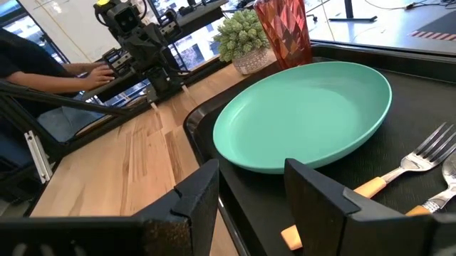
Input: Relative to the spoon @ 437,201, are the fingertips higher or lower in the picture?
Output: higher
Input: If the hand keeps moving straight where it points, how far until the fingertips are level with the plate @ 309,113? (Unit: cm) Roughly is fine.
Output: about 26 centimetres
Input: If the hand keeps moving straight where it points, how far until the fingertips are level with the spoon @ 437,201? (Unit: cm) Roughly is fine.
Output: about 6 centimetres
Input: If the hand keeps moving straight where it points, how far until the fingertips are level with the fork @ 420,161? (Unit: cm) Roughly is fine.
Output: about 11 centimetres
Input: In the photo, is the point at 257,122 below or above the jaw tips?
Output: above
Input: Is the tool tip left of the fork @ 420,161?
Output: yes
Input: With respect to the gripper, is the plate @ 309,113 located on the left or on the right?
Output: right
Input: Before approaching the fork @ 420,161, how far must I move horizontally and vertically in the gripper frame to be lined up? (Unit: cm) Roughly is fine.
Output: right by 18 centimetres, down by 6 centimetres
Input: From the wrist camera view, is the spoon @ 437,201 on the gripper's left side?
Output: no
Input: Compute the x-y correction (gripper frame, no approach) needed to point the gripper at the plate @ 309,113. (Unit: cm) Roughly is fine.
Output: right by 11 centimetres, down by 5 centimetres
